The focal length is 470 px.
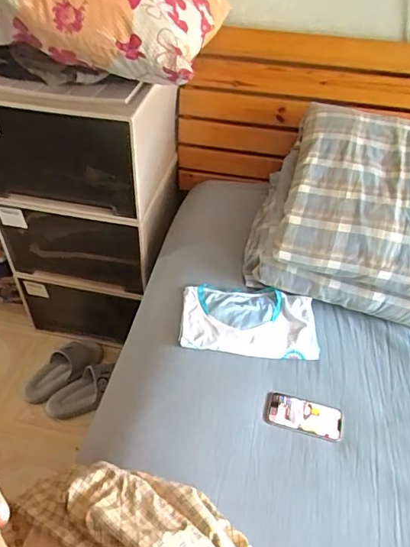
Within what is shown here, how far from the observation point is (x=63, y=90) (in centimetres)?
112.3

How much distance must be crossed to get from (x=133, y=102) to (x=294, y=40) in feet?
1.67

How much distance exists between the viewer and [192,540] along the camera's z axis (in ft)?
2.25

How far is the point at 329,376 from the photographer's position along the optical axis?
1.00 m

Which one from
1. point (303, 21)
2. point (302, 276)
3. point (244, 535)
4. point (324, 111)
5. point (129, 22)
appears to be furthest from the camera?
point (303, 21)

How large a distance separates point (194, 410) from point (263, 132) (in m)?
0.84

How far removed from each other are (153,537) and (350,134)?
0.94 meters

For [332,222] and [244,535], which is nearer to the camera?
[244,535]

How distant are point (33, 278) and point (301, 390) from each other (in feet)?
2.98

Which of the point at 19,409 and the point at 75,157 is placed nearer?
the point at 75,157

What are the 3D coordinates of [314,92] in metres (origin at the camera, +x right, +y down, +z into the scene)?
(0.303, -0.496, 1.315)

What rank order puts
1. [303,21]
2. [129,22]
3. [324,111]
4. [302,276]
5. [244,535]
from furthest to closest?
[303,21], [324,111], [302,276], [129,22], [244,535]

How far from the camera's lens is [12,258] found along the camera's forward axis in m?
1.44

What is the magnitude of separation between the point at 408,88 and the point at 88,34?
857 millimetres

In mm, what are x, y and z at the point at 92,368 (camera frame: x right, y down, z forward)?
(-357, 301, 1471)

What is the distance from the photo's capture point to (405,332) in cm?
109.1

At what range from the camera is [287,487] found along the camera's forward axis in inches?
32.66

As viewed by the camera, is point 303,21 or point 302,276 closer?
point 302,276

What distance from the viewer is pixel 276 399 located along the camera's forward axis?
37.12 inches

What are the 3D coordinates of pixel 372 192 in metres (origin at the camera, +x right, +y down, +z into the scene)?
(0.359, -0.174, 1.020)

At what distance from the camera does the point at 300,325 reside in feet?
3.48

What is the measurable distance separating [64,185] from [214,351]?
0.56m

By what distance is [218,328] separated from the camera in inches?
40.62
